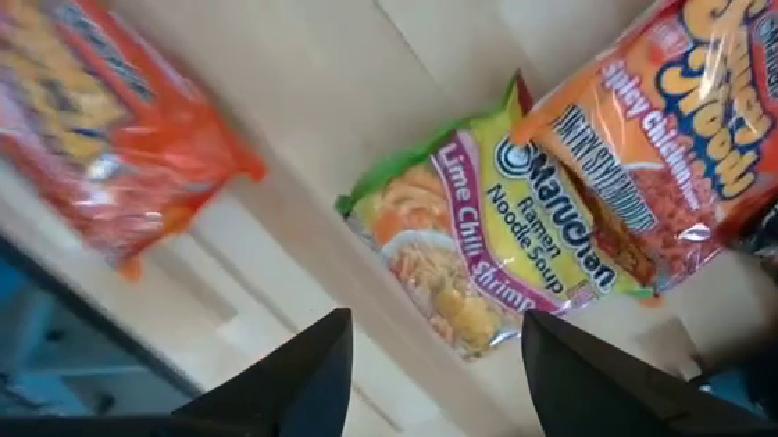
- If the green-edged yellow Maruchan ramen packet at pixel (499, 243) is going to bump into the spicy chicken packet at pixel (685, 125) by moving sideways, it has to move which way in the picture, right or left?
= right
- If you crop this photo a little at a time from the top edge, which of the spicy chicken packet at pixel (685, 125) or the green-edged yellow Maruchan ramen packet at pixel (499, 243) gets cut off first?
= the spicy chicken packet
- If I stand where the camera is, which way do I move my hand to go from the spicy chicken packet at pixel (685, 125) to the green-edged yellow Maruchan ramen packet at pixel (499, 243), right or left?
= left
- Rejecting the object shown higher in the frame, which of the green-edged yellow Maruchan ramen packet at pixel (499, 243) or the spicy chicken packet at pixel (685, 125) would be chosen?
= the green-edged yellow Maruchan ramen packet
